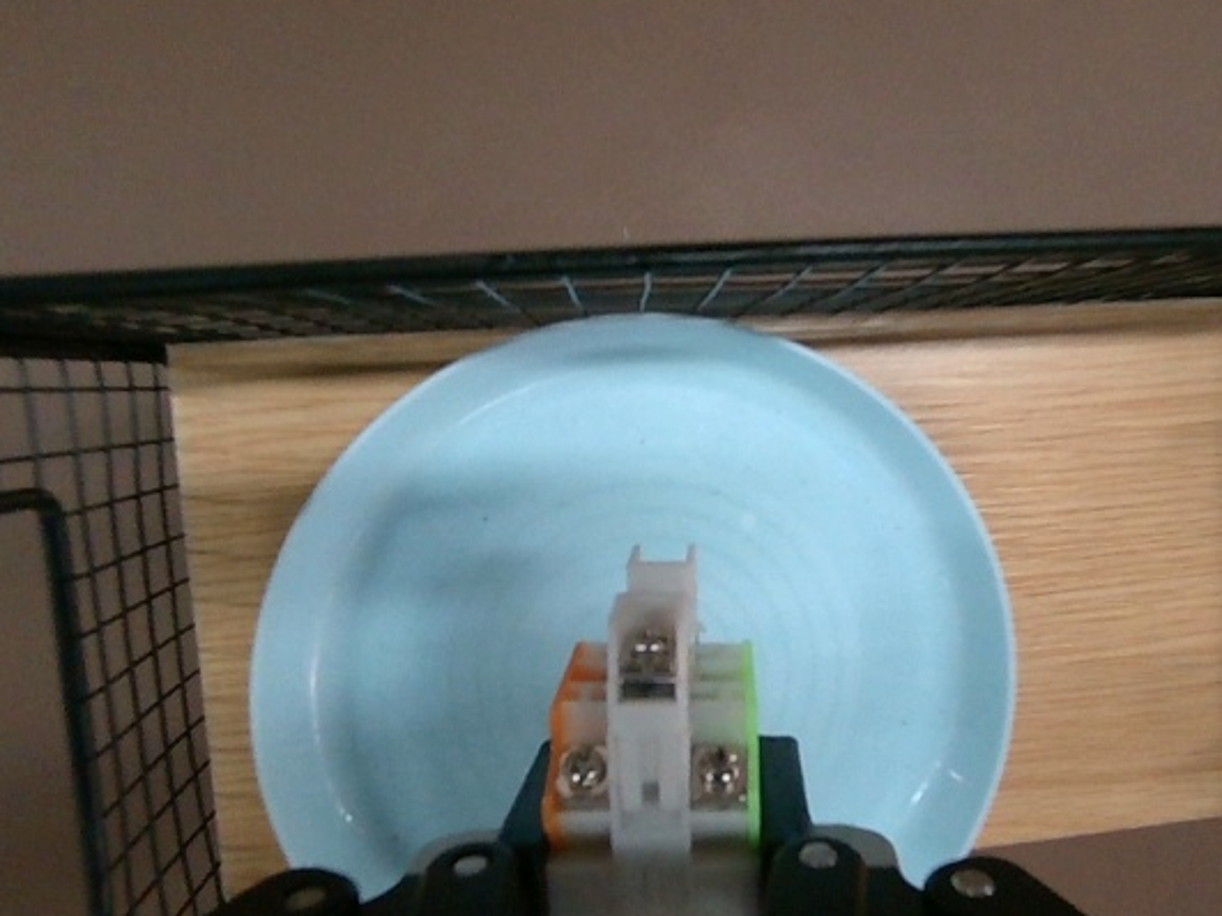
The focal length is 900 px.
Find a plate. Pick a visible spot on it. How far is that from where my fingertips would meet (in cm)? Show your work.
Where the fingertips would meet: pixel (669, 791), depth ≈ 16.4 cm
Plate: pixel (454, 553), depth ≈ 22.3 cm
Forward = object depth − fingertip depth = 22.3 − 16.4 = 5.9 cm
Right of the fingertips ≈ -5.8 cm
Down from the fingertips ≈ -3.7 cm
Total distance = √(forward² + right² + down²) = √(5.9² + (-5.8)² + (-3.7)²) = 9.1 cm
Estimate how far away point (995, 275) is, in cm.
17.2
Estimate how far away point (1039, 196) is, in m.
0.403
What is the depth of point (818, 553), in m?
0.235
